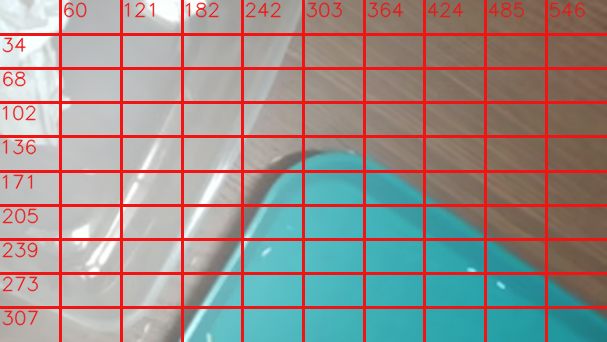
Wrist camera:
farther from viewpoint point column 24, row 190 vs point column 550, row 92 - point column 550, row 92
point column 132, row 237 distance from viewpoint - 35cm
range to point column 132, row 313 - 25cm
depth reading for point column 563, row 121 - 47cm
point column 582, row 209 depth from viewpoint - 47cm
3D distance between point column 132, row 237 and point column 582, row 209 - 29cm
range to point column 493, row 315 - 44cm
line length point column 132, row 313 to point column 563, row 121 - 32cm
